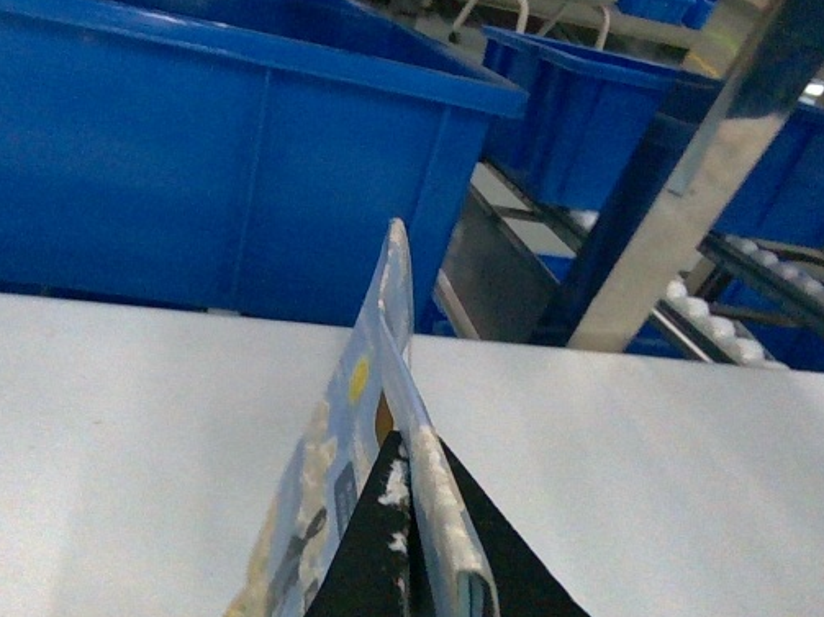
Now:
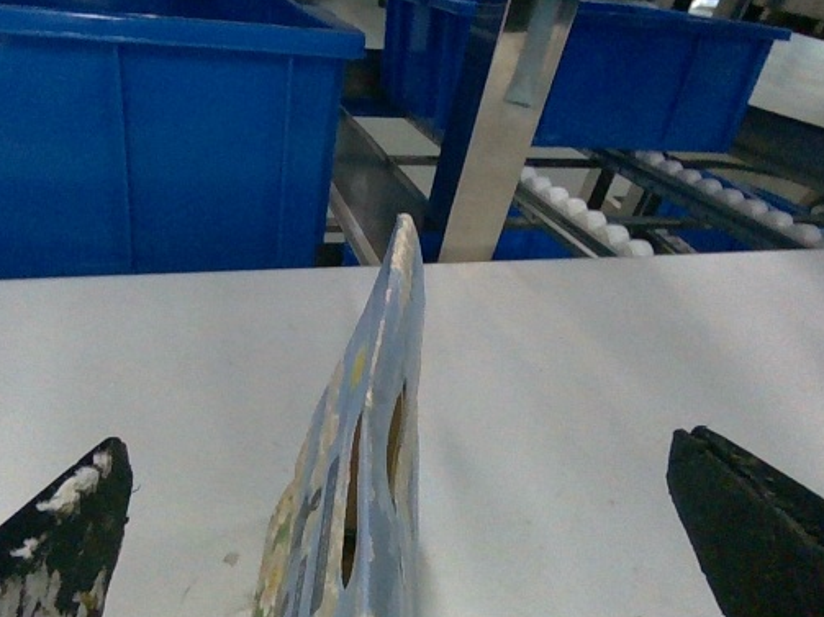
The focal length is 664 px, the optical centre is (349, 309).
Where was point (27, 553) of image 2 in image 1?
on the gripper
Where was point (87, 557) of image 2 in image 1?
on the gripper
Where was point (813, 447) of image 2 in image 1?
out of view
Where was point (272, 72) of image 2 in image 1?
[426, 120]
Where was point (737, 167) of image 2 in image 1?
out of view
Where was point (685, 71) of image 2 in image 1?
[793, 160]
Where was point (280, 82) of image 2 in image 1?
[432, 132]
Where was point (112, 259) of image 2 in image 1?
[215, 289]
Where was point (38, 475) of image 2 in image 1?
[148, 550]
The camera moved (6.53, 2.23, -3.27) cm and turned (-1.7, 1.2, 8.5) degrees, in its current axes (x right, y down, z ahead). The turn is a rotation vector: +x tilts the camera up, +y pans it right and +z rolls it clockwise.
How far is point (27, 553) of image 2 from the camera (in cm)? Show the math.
In image 1: it moves with the camera, so can't triangulate
Estimated depth ≈ 7.3 cm
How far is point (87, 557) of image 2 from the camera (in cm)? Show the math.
In image 1: it moves with the camera, so can't triangulate
Estimated depth ≈ 8.5 cm
